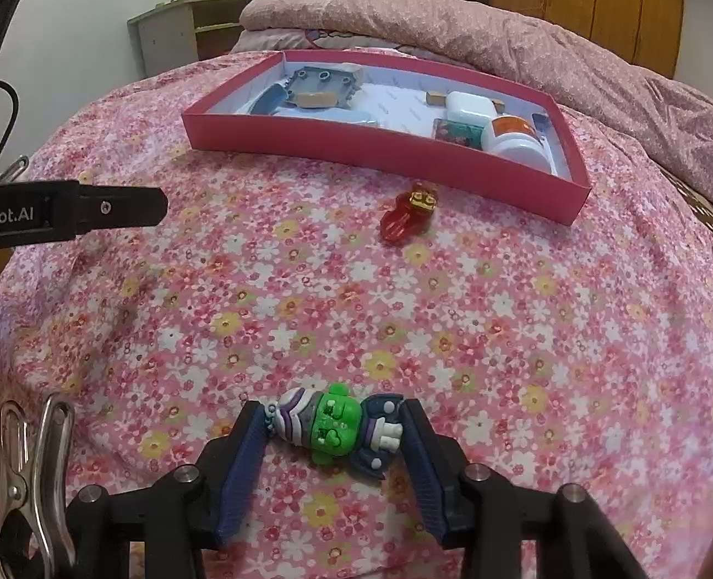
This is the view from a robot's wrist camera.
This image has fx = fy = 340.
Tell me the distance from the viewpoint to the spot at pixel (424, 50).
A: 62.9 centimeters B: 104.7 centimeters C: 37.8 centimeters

A: 62.9 centimeters

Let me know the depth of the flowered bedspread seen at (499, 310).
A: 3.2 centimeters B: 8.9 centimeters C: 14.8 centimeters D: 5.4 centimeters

C: 14.8 centimeters

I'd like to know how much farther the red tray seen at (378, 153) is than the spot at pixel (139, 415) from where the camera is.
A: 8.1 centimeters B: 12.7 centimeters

A: 8.1 centimeters

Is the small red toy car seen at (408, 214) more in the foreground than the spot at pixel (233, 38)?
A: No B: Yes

B: Yes

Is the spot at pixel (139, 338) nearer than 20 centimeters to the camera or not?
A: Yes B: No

A: Yes

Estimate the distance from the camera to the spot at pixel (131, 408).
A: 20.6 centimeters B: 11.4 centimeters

B: 11.4 centimeters

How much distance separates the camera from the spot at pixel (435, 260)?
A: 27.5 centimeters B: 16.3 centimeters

B: 16.3 centimeters

